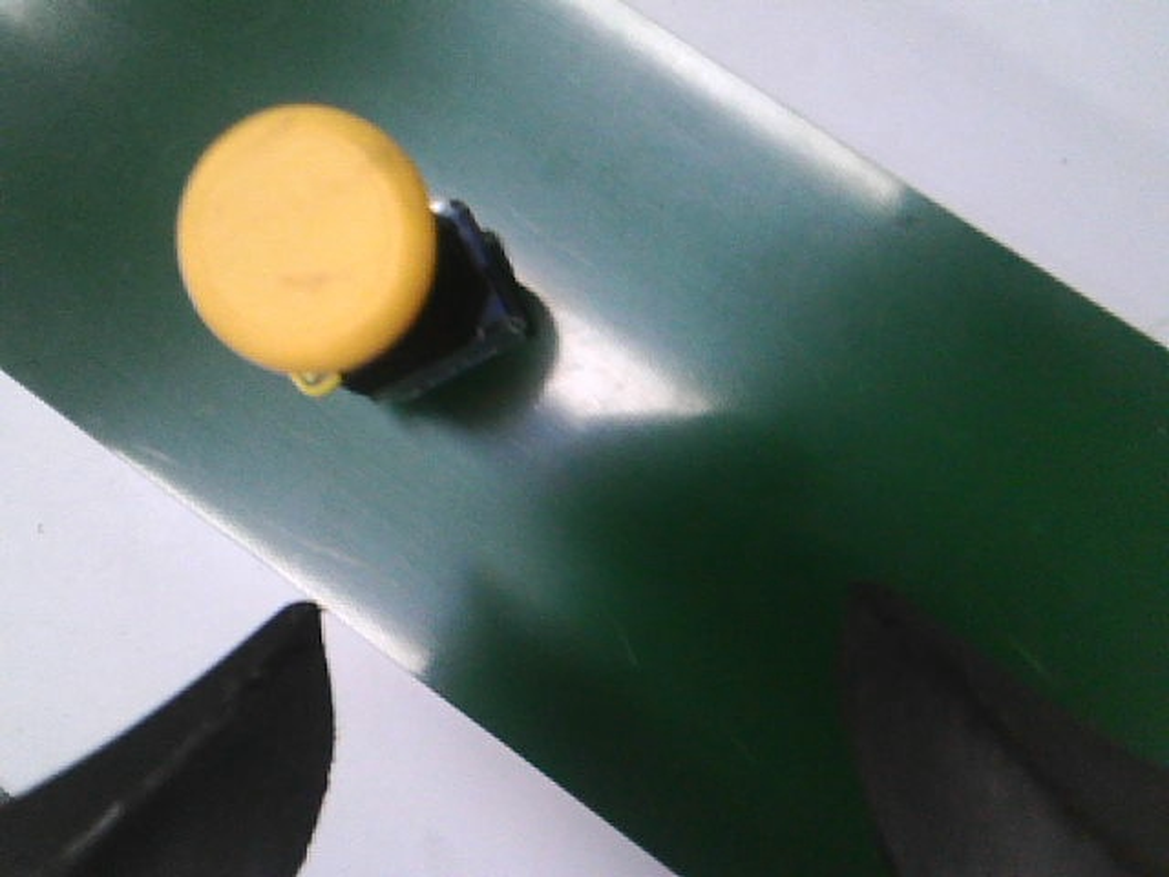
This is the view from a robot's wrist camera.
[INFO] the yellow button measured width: 1.2 inches
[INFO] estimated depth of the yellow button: 4.1 inches
